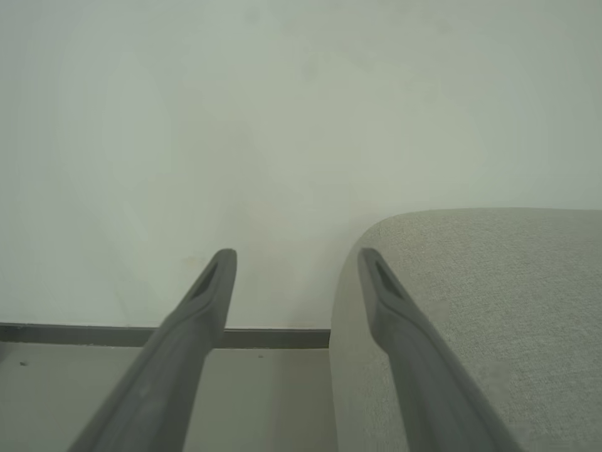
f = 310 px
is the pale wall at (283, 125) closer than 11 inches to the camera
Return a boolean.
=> False
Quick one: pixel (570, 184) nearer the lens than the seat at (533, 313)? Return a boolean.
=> False
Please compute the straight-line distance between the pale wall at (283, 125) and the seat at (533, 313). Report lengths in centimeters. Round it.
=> 34 centimeters
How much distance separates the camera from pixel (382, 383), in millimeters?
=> 221 millimeters
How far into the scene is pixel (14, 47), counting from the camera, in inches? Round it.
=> 15 inches
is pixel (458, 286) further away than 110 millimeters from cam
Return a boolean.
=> True
